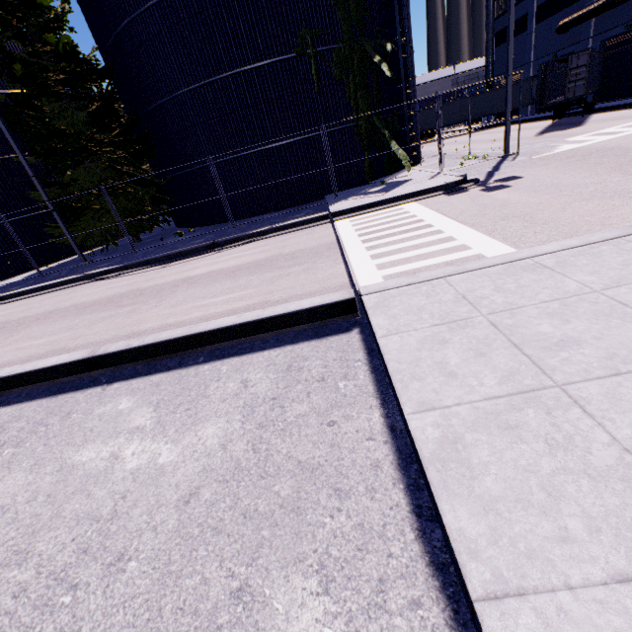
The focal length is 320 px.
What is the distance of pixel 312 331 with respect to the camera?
525 centimetres

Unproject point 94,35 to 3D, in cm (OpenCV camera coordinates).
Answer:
(-1153, -1461, 1644)

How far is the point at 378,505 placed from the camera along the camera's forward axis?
2.50m

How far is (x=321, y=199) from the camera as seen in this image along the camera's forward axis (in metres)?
16.4

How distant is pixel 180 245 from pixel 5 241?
12.7 metres

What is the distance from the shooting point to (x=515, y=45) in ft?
118

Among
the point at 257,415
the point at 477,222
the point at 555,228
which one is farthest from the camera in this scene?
the point at 477,222

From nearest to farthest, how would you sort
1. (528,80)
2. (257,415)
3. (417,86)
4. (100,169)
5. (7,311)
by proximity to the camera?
(257,415), (7,311), (100,169), (528,80), (417,86)

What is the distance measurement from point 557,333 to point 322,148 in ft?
49.4

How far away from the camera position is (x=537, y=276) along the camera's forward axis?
4164 millimetres

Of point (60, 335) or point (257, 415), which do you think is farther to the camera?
point (60, 335)

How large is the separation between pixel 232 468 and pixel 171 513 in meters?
0.61

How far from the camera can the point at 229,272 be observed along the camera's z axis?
891 centimetres

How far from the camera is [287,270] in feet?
25.6

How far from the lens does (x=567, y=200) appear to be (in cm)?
735

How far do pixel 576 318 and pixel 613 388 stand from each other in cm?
105

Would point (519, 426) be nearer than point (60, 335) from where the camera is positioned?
Yes

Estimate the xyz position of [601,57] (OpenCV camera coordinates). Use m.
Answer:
(22.36, -20.20, 24.72)

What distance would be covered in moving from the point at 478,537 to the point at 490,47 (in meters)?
54.5

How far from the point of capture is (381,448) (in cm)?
297

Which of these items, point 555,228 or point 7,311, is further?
point 7,311

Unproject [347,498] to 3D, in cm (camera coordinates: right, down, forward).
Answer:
(26, 150, 260)

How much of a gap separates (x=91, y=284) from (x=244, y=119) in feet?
32.3
